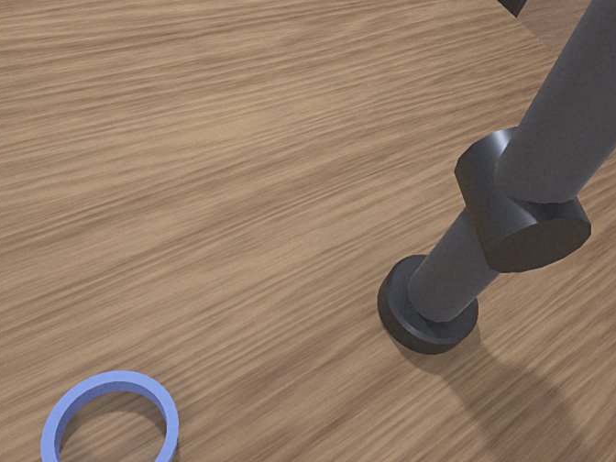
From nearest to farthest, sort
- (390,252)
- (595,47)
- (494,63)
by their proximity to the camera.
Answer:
1. (595,47)
2. (390,252)
3. (494,63)

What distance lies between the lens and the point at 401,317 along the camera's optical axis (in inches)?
19.33

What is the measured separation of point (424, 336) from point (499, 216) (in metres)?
0.173

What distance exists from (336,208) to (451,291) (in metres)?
0.187

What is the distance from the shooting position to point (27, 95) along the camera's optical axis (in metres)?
0.586

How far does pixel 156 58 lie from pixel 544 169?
511mm

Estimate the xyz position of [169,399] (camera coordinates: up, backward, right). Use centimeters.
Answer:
(-13.1, -41.7, -10.8)

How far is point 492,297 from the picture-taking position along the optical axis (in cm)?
56.9

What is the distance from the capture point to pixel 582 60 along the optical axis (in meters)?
0.265

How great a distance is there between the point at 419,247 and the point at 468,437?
207 millimetres

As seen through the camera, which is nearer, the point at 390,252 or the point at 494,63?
the point at 390,252

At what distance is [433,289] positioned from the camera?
0.464 meters

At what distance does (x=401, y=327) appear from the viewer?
0.493 m

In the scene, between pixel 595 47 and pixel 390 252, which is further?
pixel 390 252

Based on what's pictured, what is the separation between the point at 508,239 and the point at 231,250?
0.282m

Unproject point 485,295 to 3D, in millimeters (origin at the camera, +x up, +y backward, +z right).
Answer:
(-72, -569, 197)

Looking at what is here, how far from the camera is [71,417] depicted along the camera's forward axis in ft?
1.371

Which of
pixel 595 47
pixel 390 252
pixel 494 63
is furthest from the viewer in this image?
pixel 494 63

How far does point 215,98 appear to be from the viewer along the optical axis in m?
0.646

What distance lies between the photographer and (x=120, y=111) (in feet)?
1.974

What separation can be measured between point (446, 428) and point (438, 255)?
6.47 inches

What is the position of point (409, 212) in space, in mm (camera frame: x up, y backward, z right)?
(22, -612, 120)
